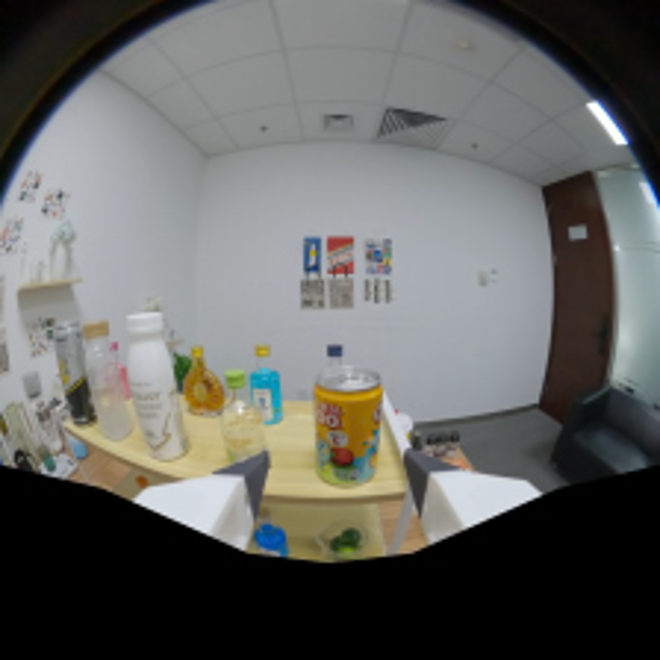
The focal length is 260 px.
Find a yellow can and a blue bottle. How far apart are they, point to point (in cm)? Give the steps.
Yellow can: at (346, 399), depth ≈ 17.6 cm
Blue bottle: at (263, 384), depth ≈ 29.3 cm
Offset in the image plane ≈ 9.1 cm
Depth offset = 29.3 - 17.6 = 11.7 cm
Distance = √(offset in the image plane² + depth offset²) = √(9.1² + 11.7²) = 14.8 cm
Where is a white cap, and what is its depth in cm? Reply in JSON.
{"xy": [148, 322], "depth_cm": 18.9}
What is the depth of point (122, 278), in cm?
106.6
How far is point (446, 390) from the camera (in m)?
2.103
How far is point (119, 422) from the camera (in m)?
0.212
